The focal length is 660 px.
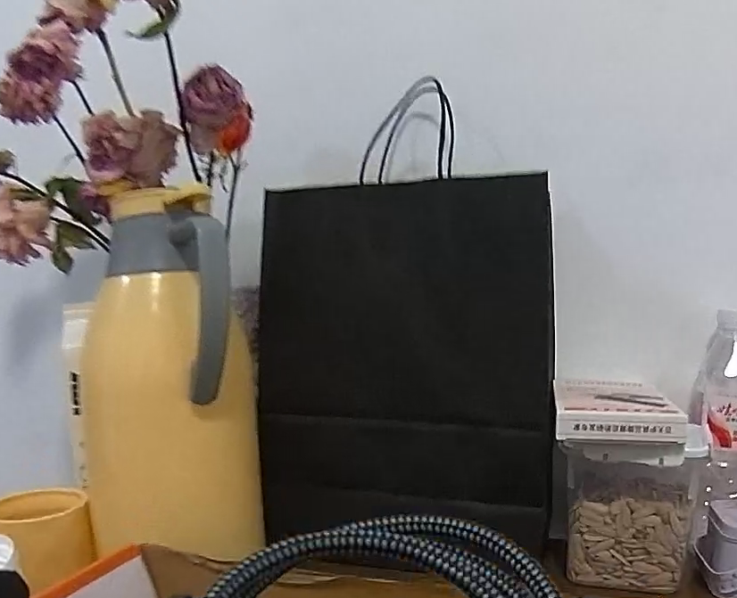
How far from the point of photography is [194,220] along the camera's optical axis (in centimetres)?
42.7

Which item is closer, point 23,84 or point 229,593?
point 229,593

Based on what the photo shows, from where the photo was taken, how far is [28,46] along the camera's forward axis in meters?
0.469

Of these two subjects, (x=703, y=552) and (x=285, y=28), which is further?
(x=285, y=28)

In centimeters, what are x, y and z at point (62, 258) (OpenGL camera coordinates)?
(-28.2, 4.8, -57.1)

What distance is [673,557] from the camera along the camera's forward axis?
1.444 feet

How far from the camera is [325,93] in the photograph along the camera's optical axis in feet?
2.216

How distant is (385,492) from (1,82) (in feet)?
1.764

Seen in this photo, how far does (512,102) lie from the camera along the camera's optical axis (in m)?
0.617

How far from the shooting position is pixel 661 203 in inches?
22.57

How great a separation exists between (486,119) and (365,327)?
24.3 cm

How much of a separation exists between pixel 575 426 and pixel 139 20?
0.690 m

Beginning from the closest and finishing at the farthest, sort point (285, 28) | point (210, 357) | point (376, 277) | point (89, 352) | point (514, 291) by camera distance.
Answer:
point (210, 357)
point (89, 352)
point (514, 291)
point (376, 277)
point (285, 28)

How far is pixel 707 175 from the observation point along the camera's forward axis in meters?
0.559

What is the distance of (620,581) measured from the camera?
45.5cm

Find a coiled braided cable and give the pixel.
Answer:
(385, 546)

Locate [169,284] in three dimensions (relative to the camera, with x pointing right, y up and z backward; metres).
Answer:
(-0.140, 0.014, -0.457)

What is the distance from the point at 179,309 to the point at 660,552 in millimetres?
400
